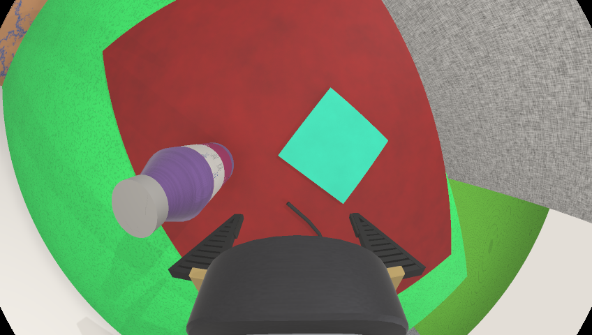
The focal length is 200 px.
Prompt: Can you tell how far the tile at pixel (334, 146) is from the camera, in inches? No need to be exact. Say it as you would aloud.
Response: Ten inches.

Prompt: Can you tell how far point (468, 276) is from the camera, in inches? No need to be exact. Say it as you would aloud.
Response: Fifty-two inches.

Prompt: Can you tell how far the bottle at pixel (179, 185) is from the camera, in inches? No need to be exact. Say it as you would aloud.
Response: Four inches.

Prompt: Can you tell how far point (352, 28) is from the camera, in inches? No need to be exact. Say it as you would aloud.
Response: Nine inches.

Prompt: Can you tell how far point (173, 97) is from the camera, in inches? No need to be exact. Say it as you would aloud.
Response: Nine inches.

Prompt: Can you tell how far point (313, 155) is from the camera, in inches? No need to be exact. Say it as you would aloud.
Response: Ten inches.

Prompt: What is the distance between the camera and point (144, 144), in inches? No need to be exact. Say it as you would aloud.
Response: Nine inches.

